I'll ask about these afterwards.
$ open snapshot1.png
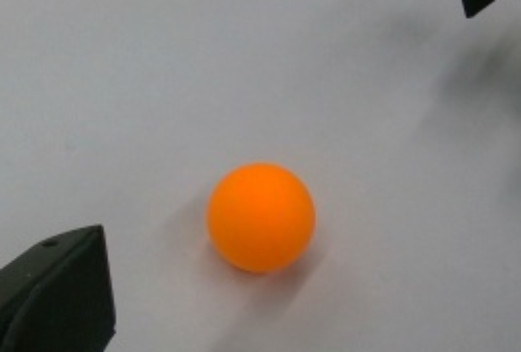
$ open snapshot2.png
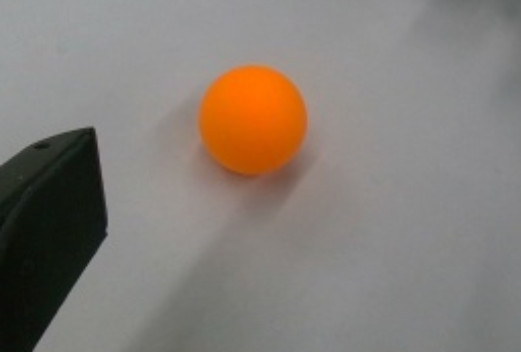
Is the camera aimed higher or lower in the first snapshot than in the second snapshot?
higher
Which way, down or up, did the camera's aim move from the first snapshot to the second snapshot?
down
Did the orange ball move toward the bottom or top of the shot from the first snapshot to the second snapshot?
top
